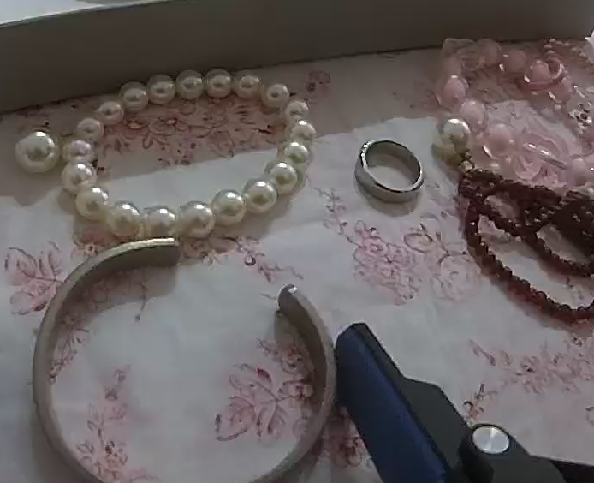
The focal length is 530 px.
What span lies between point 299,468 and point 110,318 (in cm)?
5.7

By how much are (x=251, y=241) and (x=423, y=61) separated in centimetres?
11.5

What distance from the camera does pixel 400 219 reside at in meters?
0.155

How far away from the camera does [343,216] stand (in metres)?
0.150

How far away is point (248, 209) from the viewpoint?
0.143 metres

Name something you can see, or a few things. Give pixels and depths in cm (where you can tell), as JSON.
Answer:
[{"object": "grey tray", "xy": [240, 51], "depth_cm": 16.5}, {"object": "white pearl bracelet", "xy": [197, 163]}, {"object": "silver cuff bangle", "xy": [184, 385]}, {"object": "silver ring", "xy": [389, 171]}]

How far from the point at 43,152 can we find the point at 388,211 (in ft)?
0.331

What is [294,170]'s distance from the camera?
0.151 meters

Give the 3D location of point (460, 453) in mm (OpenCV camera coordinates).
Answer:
(29, 35, 80)

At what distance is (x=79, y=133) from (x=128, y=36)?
0.032 m

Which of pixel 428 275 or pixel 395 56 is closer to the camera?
pixel 428 275

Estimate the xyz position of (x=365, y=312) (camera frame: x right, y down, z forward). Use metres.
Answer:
(0.018, 0.018, 0.136)

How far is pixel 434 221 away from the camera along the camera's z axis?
0.157 meters

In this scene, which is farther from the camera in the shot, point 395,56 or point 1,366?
point 395,56

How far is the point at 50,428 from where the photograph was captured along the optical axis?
99 millimetres

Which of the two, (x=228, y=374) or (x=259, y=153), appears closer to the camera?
(x=228, y=374)

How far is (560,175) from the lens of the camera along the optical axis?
0.576 ft

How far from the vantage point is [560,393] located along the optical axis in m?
0.136
